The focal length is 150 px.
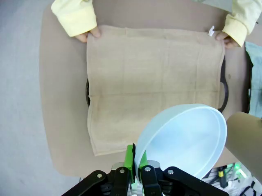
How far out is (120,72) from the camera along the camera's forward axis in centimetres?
39.5

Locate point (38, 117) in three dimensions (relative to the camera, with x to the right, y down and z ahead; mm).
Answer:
(-915, 165, 1276)

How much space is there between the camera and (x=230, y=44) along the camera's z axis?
1.215ft

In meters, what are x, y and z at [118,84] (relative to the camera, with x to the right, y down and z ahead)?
(-0.031, -0.043, 0.401)

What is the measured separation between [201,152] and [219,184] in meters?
0.832

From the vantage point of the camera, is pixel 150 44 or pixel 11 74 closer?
pixel 150 44

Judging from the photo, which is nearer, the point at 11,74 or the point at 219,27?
the point at 219,27

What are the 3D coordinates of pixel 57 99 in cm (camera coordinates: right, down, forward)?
(-21.7, -0.3, 40.5)

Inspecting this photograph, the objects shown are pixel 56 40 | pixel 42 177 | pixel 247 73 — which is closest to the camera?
pixel 56 40

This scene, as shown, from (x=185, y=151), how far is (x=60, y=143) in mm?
409

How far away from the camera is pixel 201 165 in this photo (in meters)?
0.154

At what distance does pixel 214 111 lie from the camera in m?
0.124

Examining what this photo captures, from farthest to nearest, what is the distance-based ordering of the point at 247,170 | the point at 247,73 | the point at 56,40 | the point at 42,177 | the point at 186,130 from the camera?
the point at 42,177, the point at 247,170, the point at 247,73, the point at 56,40, the point at 186,130

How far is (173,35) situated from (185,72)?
113 millimetres

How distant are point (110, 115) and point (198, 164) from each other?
0.970 feet

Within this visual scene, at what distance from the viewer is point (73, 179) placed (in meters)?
1.460

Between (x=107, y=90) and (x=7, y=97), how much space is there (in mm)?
1497

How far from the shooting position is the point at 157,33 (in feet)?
1.260

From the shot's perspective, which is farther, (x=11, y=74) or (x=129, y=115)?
(x=11, y=74)

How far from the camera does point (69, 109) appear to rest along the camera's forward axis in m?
0.412

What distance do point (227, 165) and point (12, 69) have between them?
1953 millimetres

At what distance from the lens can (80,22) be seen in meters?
0.310

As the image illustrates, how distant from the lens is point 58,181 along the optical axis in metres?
1.460
